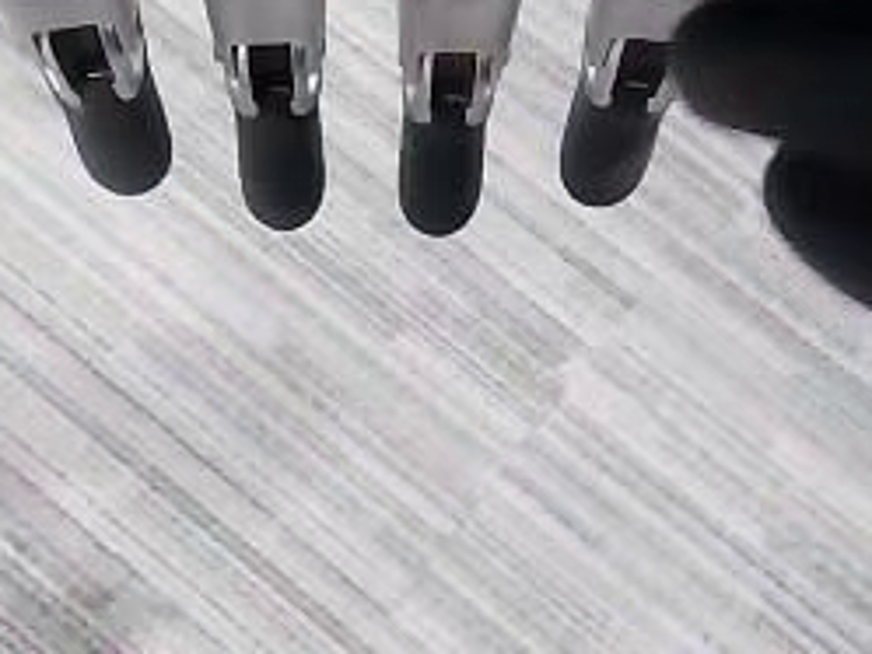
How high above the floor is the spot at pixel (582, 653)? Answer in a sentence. It's 0.0 centimetres up.
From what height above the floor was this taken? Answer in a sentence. It's 58.7 centimetres up.
